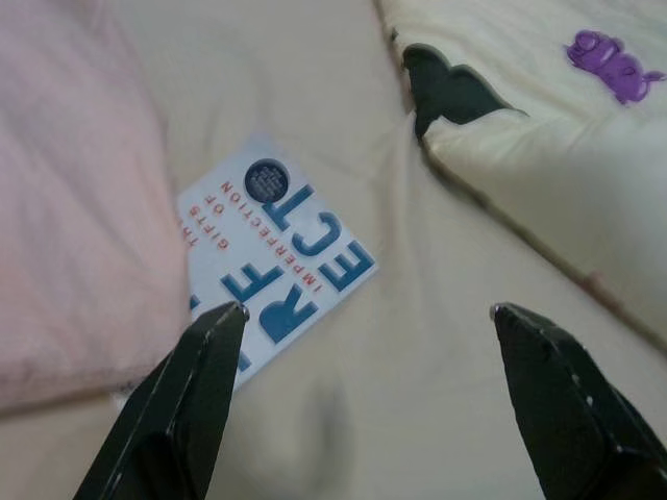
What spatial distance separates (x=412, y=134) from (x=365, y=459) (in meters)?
0.31

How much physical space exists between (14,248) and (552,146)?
387 millimetres

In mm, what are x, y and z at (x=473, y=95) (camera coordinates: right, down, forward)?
(133, -151, 410)

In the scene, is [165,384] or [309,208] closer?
[165,384]

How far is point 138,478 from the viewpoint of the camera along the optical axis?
0.06 meters

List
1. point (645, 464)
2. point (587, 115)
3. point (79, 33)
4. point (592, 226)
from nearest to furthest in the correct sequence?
point (645, 464), point (79, 33), point (592, 226), point (587, 115)

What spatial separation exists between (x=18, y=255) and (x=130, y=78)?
0.17 meters

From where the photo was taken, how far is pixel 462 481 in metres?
0.26

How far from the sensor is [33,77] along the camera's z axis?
0.24 m

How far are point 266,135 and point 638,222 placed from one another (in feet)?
1.08

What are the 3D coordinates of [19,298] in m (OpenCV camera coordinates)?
(-0.137, 0.021, 0.181)

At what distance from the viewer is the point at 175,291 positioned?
213 mm

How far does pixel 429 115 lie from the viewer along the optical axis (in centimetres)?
41.7

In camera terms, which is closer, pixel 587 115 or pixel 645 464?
pixel 645 464

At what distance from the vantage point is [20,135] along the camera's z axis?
21.3 centimetres

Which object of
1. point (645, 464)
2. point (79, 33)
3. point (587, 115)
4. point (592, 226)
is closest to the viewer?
point (645, 464)

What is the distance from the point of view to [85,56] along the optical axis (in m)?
0.28

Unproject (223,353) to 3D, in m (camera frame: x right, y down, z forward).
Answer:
(-0.025, 0.023, 0.094)

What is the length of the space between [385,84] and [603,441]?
46.9 cm

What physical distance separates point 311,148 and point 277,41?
0.636 ft

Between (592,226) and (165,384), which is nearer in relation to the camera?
(165,384)

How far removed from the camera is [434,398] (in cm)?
28.7

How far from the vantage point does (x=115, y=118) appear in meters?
0.26
